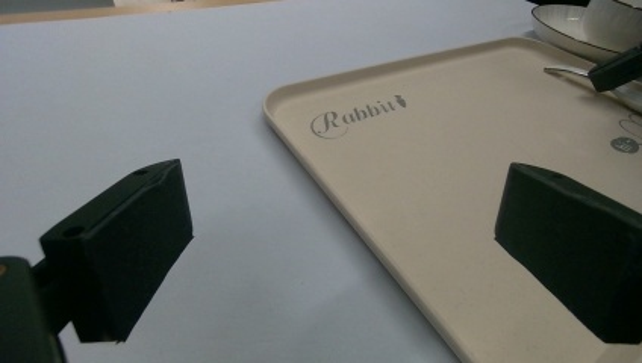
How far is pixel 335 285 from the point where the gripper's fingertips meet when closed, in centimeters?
7.4

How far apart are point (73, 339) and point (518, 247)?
157 mm

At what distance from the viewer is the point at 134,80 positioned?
284 mm

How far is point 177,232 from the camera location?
0.085 metres

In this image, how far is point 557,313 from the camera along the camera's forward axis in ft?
0.537

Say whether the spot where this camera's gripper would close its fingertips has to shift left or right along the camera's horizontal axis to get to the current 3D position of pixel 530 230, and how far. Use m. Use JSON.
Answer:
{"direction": "right", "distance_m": 0.044}

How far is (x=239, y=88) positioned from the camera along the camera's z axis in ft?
0.957

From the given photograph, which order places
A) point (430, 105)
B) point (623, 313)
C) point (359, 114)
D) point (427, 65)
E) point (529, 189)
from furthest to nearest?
point (427, 65)
point (430, 105)
point (359, 114)
point (529, 189)
point (623, 313)

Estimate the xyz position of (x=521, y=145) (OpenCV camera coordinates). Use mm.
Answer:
(162, -29, 263)

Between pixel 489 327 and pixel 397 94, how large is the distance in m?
0.209

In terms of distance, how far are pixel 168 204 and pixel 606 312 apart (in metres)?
0.099

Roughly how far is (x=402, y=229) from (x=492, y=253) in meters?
0.052

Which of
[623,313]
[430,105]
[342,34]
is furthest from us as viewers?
[342,34]

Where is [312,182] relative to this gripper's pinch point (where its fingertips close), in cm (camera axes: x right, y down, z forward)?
(-1.5, -0.2, 10.5)

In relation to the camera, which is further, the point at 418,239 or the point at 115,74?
the point at 115,74

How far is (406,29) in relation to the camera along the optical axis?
0.433 m

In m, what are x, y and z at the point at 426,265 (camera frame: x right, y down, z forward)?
(0.057, 0.045, 0.177)

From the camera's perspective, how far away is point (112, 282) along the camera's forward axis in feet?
0.203

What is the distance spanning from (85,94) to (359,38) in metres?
0.289

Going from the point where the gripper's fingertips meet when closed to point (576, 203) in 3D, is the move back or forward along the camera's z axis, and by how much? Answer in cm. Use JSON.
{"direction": "back", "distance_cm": 4.0}

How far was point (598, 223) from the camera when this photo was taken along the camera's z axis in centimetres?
6.6

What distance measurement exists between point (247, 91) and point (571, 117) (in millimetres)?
298

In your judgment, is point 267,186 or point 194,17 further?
point 194,17

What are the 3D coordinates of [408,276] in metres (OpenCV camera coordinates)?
(0.045, 0.049, 0.171)

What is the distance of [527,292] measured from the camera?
17.0cm

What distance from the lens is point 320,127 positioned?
0.837 feet
